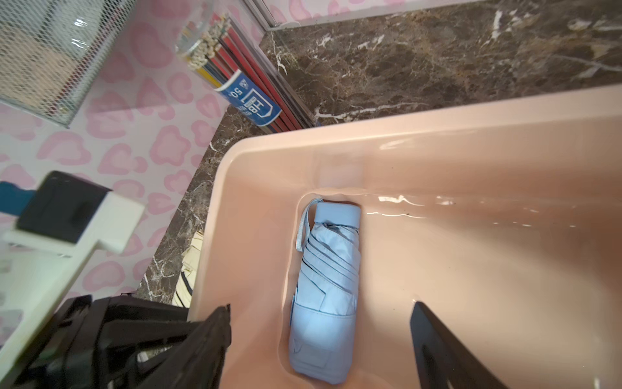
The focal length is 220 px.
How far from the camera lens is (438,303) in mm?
201

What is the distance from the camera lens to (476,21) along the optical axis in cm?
28.1

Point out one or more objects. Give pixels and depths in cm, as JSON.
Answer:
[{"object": "storage box", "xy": [403, 127], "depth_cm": 12.4}, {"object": "umbrella", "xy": [328, 293], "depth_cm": 20.8}]

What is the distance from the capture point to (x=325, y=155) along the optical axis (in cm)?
16.2

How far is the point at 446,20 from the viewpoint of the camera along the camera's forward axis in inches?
11.91

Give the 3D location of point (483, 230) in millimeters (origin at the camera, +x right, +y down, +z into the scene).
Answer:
(160, 30, 199)

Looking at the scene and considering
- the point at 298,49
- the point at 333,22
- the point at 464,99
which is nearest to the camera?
the point at 464,99

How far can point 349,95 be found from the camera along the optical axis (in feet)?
1.153

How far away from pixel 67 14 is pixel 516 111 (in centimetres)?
48.6

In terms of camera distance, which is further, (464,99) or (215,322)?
(464,99)

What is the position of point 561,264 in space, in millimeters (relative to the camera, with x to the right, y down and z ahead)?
(199, 50, 170)

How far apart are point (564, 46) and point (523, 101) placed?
0.755 ft

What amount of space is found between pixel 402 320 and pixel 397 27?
1.266 ft

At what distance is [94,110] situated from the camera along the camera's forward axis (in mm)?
402

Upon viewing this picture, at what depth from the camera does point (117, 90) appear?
415 millimetres

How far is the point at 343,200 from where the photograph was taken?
0.784 feet

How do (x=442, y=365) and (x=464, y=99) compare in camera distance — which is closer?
(x=442, y=365)

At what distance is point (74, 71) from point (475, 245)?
0.519 m
